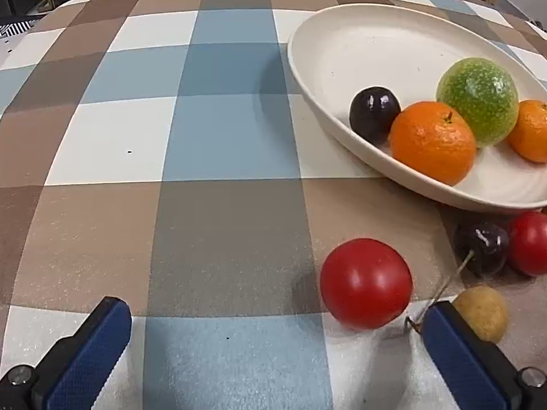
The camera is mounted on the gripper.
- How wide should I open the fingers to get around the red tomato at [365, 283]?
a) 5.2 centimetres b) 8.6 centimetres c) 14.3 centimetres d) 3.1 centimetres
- d)
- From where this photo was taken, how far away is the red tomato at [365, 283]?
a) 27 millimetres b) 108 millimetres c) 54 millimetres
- b)
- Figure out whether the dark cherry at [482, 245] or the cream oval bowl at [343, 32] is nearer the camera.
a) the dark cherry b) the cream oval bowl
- a)
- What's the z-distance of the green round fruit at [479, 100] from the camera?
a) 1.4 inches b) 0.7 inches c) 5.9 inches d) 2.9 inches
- c)
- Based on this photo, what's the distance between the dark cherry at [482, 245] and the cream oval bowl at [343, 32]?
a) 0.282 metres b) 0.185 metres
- b)
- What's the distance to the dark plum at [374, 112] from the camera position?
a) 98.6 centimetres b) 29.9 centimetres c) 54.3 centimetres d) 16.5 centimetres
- d)
